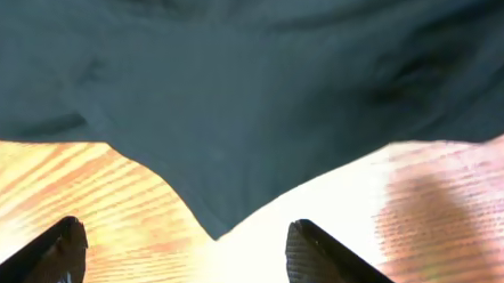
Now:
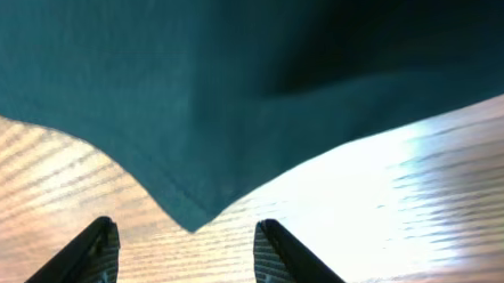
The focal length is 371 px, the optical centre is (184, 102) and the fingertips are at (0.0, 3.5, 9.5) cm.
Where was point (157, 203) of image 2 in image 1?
[196, 219]
